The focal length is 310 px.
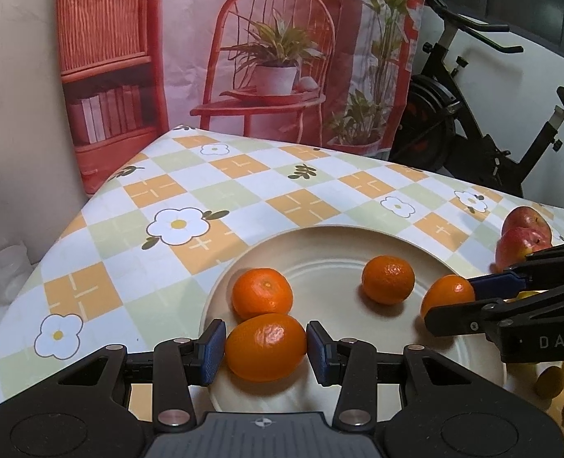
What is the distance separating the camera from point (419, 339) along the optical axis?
186 millimetres

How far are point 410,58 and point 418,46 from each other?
16.4 centimetres

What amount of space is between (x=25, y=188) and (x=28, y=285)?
0.771 metres

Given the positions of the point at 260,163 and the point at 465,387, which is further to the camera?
the point at 260,163

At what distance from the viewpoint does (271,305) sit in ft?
0.556

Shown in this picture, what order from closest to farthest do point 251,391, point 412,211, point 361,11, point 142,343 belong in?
point 251,391, point 142,343, point 412,211, point 361,11

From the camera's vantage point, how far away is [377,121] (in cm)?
113.7

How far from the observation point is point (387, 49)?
958 mm

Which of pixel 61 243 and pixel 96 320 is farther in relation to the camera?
pixel 61 243

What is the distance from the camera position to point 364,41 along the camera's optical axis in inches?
34.46

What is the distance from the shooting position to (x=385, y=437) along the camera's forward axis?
49 millimetres

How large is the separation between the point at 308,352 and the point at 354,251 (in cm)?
11.4

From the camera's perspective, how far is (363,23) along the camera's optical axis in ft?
2.698

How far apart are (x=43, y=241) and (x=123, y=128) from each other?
0.571 metres

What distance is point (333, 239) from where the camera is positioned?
0.236 metres

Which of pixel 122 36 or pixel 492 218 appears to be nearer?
pixel 492 218

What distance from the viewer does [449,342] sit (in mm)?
183

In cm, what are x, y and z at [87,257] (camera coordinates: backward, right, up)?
(-21.6, -15.9, -2.0)

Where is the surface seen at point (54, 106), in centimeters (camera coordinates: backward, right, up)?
(-62.8, -61.6, 35.7)

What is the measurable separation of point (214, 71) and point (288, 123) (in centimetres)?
29.8

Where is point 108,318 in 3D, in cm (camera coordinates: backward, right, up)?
(-17.5, -11.5, -5.8)

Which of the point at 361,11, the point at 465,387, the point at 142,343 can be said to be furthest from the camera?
the point at 361,11

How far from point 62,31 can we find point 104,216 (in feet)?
1.452
